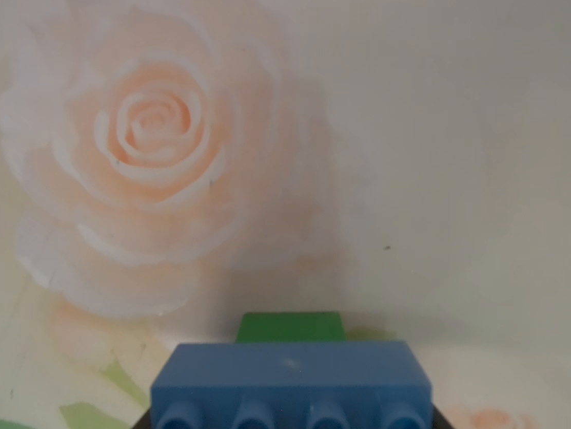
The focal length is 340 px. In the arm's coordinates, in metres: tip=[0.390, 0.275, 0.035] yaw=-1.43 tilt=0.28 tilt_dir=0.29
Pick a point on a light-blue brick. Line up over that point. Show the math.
Light-blue brick: pixel (291, 404)
Spot straight below the gripper: (293, 411)
Offset right in the picture ≈ 0.000 m
Offset up in the picture ≈ 0.016 m
Picture right, in the arm's axes = (cos(yaw), sin(yaw)) = (cos(-1.43), sin(-1.43)) = (0.140, -0.990)
Picture up, in the arm's axes = (-sin(yaw), cos(yaw)) = (0.990, 0.140)
Move = offset right · picture right + offset up · picture up = 0.000 · (0.140, -0.990) + 0.016 · (0.990, 0.140) = (0.016, 0.002) m
Target = tip + move = (0.390, 0.275) + (0.016, 0.002) = (0.406, 0.277) m
Distance to move = √(0.016² + 0.002²) = 0.016 m
Already lined up (within 0.02 m)? 0.016 < 0.02, so yes
